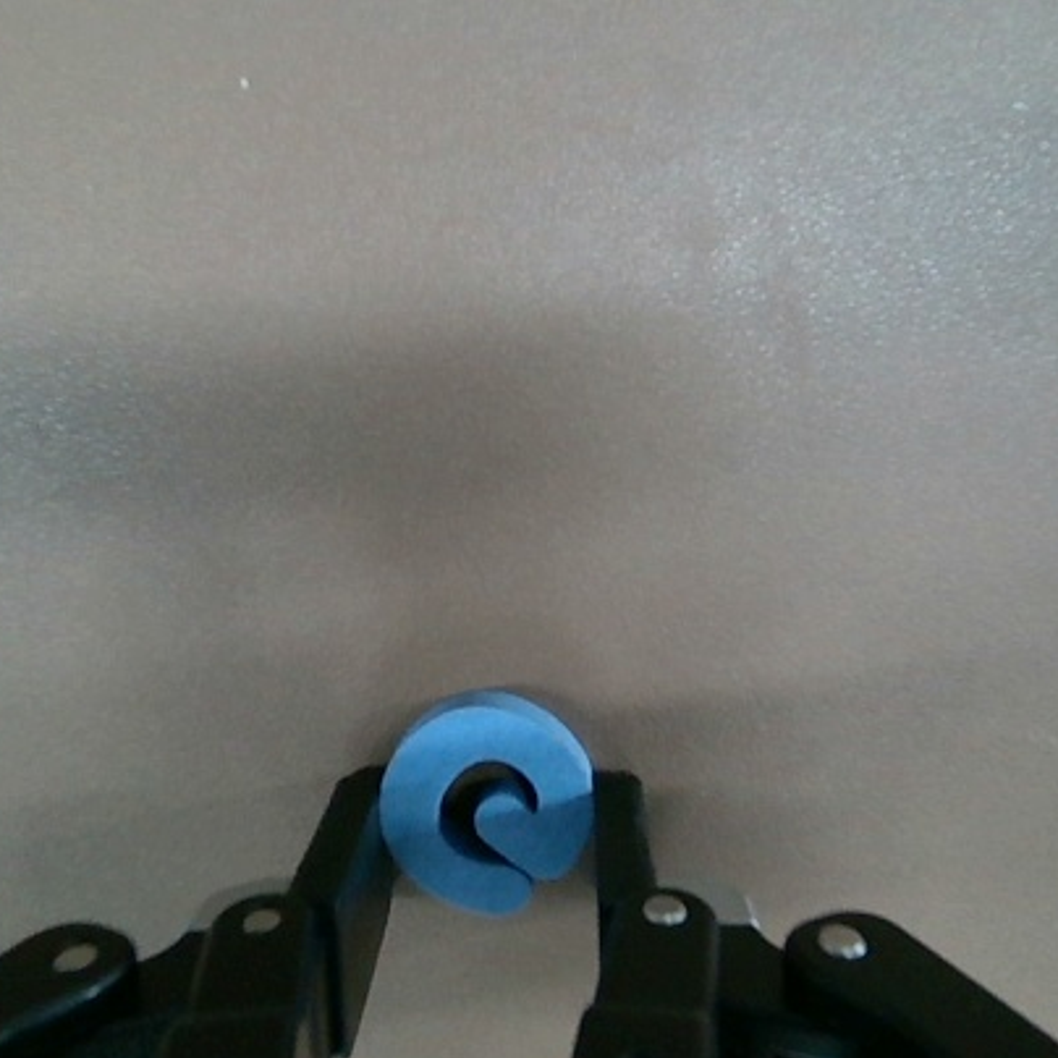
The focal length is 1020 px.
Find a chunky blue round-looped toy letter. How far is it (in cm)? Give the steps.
Location: (509, 831)
Endpoints: (440, 897), (536, 705)
Apparent span = √((536 - 440)² + (897 - 705)²) = 215 px
Physical span ≈ 3.2 cm
Depth = focal length × physical span / apparent span = 1020 × 3.2 / 215 = 15.2 cm
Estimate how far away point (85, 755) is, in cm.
15.7
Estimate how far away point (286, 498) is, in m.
0.152
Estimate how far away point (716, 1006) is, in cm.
9.6
